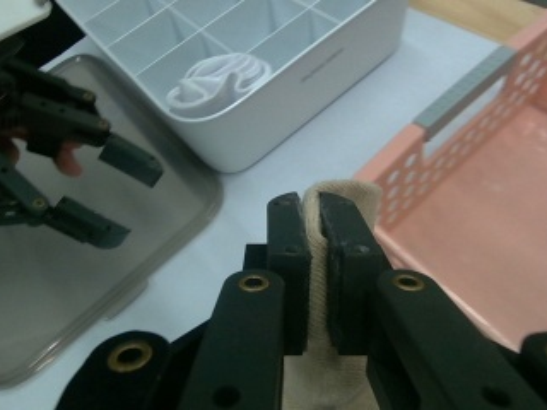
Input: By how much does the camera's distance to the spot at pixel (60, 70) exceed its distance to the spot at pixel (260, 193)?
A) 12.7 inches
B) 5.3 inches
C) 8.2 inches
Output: B) 5.3 inches
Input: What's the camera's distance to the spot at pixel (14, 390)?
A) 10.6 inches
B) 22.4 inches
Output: A) 10.6 inches
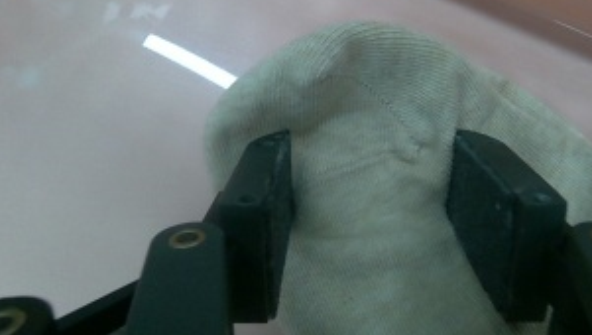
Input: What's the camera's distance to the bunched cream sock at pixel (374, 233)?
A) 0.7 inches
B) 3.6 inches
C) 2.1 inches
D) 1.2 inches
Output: B) 3.6 inches
